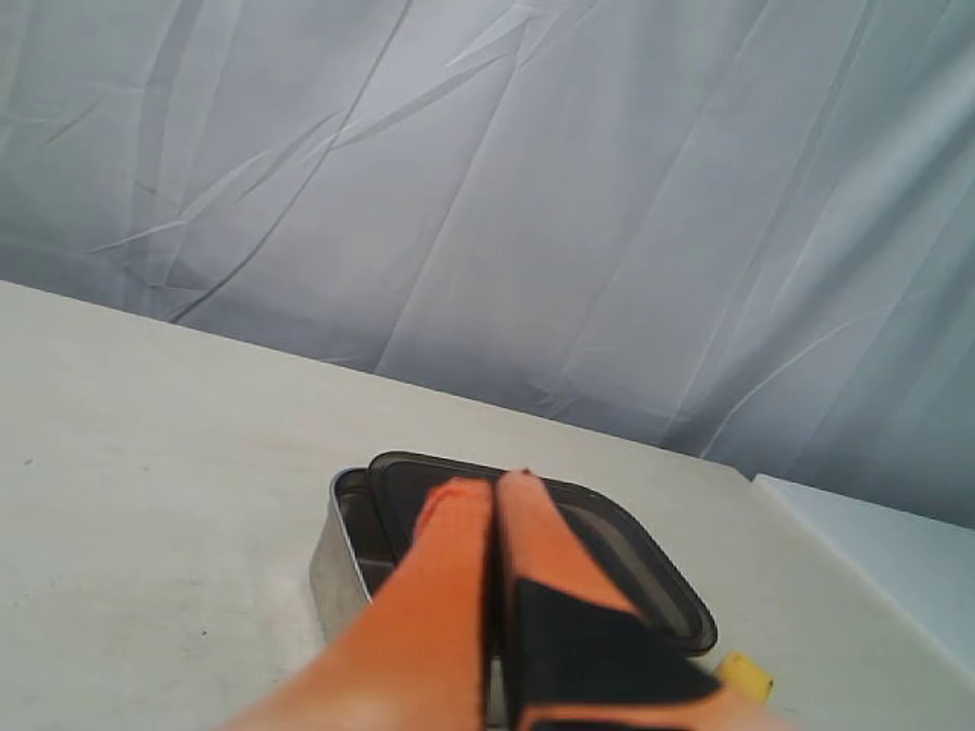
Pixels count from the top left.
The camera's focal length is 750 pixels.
Current distance from fingertips to the steel lunch box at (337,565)?
1. 31 cm 2. 15 cm

1

As seen by the hand camera, should the hand move up or down to line up on the cheese?
1. up 2. down

2

Give me the side offset to the cheese, measured from the fingertips.
1. left 17 cm 2. right 17 cm

2

What distance along the pointing axis separates the jaws from the cheese?
1. 28 cm 2. 54 cm

1

